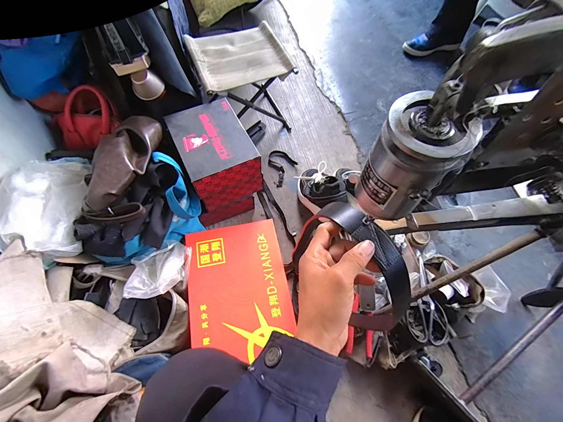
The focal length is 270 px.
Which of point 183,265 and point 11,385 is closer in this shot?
point 11,385

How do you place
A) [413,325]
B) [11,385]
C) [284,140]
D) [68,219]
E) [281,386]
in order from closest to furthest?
1. [281,386]
2. [11,385]
3. [68,219]
4. [413,325]
5. [284,140]

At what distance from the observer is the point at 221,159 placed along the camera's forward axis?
0.598 metres

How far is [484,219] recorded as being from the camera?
13.15 inches

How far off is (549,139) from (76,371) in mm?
604

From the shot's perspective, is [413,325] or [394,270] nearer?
[394,270]

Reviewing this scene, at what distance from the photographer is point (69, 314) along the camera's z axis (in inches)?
19.63

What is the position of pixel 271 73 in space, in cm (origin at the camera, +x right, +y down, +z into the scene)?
(-2.6, -36.6, 71.3)

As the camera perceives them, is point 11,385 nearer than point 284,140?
Yes

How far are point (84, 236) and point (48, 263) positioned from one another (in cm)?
7.7

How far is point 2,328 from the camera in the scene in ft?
1.296

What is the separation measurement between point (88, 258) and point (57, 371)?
22.2 centimetres

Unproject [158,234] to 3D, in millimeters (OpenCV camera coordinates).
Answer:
(-249, 48, 542)

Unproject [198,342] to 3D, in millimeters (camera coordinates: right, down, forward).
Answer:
(-162, 255, 523)

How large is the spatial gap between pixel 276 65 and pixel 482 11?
962 mm

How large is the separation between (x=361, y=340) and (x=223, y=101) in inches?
25.51

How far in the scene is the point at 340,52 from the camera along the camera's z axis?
1.049 meters

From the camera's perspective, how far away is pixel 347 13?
113.4 centimetres

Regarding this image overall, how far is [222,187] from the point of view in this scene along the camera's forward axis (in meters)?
0.634

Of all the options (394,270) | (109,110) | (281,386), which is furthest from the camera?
(109,110)

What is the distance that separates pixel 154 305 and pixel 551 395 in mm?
886

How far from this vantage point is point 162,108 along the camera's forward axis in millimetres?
688

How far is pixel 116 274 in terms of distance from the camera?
21.77 inches
